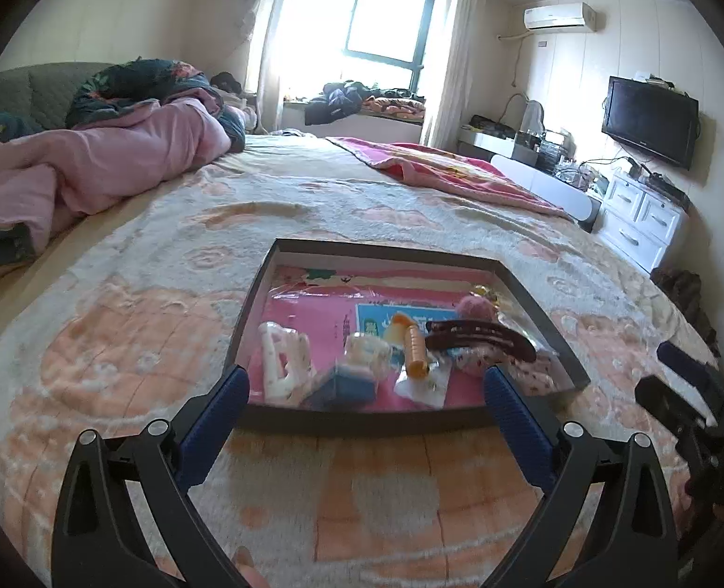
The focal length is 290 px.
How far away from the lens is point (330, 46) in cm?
227.7

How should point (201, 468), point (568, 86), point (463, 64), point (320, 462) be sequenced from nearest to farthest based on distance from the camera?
point (201, 468) < point (320, 462) < point (568, 86) < point (463, 64)

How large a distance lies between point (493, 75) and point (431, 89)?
2.508ft

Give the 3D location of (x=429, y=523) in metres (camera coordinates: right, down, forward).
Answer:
(0.040, 0.140, 0.131)

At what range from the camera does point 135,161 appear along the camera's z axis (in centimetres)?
44.9

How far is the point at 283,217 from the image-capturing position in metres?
0.479

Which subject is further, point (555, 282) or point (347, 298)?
point (555, 282)

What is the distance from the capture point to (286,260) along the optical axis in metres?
0.345

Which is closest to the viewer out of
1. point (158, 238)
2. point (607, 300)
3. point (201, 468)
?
point (201, 468)

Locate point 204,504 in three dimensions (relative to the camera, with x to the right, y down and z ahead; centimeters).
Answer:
(-9.4, 12.6, 11.9)

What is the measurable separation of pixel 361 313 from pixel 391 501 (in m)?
0.183

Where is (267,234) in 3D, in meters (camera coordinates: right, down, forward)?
(-0.145, -0.092, 0.423)

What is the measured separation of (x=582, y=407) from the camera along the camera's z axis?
8.35 inches

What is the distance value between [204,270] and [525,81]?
3.246 meters

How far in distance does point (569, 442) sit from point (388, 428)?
0.136 meters

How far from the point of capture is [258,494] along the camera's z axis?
13.6cm

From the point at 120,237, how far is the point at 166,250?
127 mm

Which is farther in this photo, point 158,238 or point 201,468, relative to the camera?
point 158,238

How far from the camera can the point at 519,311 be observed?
0.319m

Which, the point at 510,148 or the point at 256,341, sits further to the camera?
the point at 510,148

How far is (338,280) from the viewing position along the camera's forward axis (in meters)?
0.340

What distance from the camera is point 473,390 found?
22.1cm

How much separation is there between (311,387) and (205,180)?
62.5 cm
